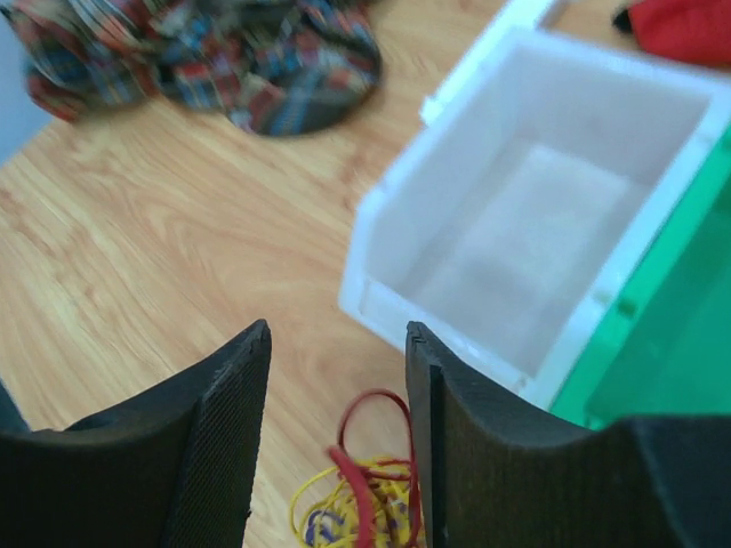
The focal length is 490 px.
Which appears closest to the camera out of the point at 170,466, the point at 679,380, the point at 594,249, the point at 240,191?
the point at 170,466

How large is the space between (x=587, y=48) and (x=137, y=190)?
34.5 centimetres

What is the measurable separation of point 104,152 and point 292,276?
245mm

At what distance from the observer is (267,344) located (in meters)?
0.14

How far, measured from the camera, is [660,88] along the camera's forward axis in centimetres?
23.4

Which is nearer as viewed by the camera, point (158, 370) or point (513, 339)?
point (513, 339)

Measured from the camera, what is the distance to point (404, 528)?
0.24m

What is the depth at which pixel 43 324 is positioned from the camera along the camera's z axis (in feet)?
1.20

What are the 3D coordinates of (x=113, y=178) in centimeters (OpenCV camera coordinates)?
(-21.9, -8.3, 42.0)

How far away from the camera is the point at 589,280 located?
0.28 meters

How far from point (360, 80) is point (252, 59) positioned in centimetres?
10.1

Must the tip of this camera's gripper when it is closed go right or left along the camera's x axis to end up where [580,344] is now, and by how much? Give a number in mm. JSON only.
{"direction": "right", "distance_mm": 92}

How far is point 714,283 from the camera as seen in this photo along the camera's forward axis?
0.844 feet

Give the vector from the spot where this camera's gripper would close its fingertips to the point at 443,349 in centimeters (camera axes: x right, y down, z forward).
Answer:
(2.7, 0.0, -2.9)

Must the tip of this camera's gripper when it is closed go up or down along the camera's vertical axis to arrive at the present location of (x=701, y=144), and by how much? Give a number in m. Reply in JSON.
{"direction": "up", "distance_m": 0.075}

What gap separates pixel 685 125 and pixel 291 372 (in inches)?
9.80

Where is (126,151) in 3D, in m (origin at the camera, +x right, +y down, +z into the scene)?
(-0.213, -0.110, 0.432)

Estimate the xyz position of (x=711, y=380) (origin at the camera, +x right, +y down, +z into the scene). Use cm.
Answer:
(16.8, 5.2, 23.9)

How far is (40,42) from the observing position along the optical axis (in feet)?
1.30

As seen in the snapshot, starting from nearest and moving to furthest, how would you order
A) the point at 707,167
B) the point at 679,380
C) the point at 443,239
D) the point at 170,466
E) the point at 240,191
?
the point at 170,466 < the point at 707,167 < the point at 679,380 < the point at 443,239 < the point at 240,191

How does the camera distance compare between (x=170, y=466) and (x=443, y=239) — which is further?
(x=443, y=239)

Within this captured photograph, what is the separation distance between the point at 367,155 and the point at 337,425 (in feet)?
0.63

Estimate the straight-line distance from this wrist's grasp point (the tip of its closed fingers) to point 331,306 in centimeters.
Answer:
16.3

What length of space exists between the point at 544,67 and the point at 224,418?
0.26m

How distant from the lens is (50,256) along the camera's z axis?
0.40 meters

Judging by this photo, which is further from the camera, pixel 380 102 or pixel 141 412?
pixel 380 102

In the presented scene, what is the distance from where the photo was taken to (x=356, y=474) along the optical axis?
258 mm
